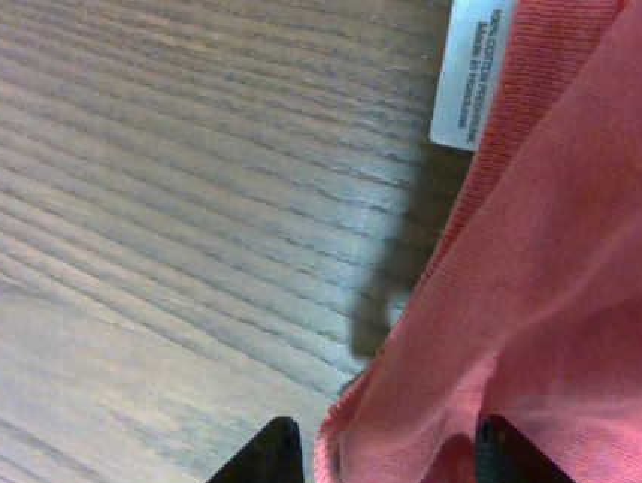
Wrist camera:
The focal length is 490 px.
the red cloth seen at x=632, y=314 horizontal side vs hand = Right
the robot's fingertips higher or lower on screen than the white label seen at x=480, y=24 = Lower
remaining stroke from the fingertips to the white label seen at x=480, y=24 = 2 cm
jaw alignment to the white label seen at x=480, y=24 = 2 cm to the right and 7 cm up
